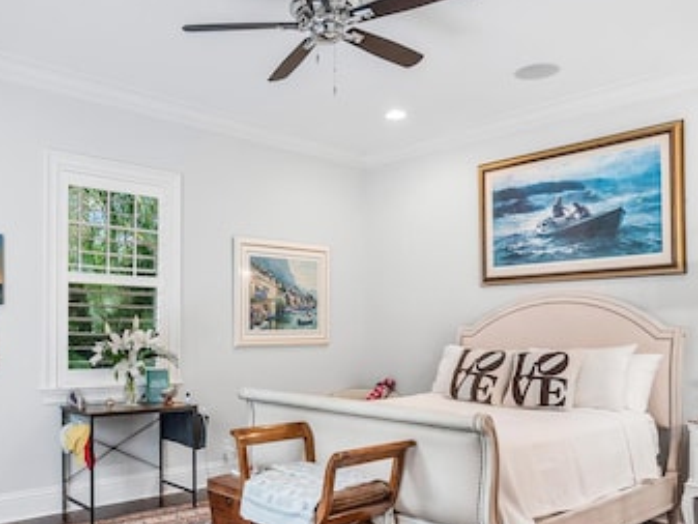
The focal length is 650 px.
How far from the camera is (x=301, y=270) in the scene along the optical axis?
5.64m

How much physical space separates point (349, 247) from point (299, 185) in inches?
31.0

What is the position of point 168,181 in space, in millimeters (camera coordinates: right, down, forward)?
(-1330, -586, 4694)

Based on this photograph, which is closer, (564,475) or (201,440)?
(564,475)

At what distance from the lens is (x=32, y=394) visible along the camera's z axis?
12.4ft

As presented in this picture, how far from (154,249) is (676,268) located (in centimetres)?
345

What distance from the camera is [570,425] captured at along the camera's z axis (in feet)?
11.3

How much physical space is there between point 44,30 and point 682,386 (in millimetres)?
4332

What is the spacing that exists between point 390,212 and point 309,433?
314cm

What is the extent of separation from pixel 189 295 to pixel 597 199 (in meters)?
2.96

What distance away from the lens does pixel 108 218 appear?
4306mm

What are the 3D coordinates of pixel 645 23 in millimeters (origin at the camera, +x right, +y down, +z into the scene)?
(1523, -1231, 3873)

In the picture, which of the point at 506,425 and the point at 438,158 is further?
the point at 438,158

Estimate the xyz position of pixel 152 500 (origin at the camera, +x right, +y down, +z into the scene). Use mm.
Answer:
(-1355, 1643, 4187)

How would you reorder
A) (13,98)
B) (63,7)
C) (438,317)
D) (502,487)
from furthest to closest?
(438,317) > (13,98) > (63,7) > (502,487)

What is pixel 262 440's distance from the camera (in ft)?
10.2

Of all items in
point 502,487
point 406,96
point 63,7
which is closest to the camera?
point 502,487

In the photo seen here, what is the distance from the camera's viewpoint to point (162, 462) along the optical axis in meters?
4.30

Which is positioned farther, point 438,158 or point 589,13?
point 438,158

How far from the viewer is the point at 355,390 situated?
19.1 feet

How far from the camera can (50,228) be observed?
397cm

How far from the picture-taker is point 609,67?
4.46 meters

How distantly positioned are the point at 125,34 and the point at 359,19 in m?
1.42
